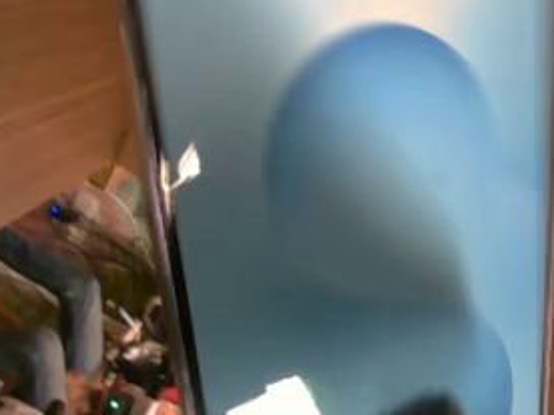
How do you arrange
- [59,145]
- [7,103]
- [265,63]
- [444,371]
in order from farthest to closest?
[59,145]
[7,103]
[444,371]
[265,63]

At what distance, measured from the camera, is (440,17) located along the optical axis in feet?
0.33

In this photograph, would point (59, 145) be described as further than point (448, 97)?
Yes

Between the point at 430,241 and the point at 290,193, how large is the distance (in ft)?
0.09

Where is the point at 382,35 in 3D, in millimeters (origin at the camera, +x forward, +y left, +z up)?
(98, -16, 26)

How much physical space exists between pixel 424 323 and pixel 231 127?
0.05 meters

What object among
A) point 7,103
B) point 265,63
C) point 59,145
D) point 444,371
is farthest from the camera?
point 59,145

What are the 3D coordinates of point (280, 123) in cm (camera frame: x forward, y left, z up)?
(9.6, -0.1, 1.2)

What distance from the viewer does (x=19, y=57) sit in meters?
0.60

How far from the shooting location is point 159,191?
9.3cm

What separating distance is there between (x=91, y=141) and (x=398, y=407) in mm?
823

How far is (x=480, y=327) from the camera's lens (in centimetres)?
11.6

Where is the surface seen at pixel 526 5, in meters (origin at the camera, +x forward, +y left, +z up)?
(0.106, -0.042, 0.035)

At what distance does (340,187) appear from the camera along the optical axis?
101 millimetres

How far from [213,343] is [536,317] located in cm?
6.5

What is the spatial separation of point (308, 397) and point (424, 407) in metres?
0.02

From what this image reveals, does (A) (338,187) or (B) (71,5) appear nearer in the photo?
(A) (338,187)

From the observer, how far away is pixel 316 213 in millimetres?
100

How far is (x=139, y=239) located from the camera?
2.56 m

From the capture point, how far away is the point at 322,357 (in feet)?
0.34

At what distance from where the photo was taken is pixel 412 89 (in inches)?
4.01

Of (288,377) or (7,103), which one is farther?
(7,103)
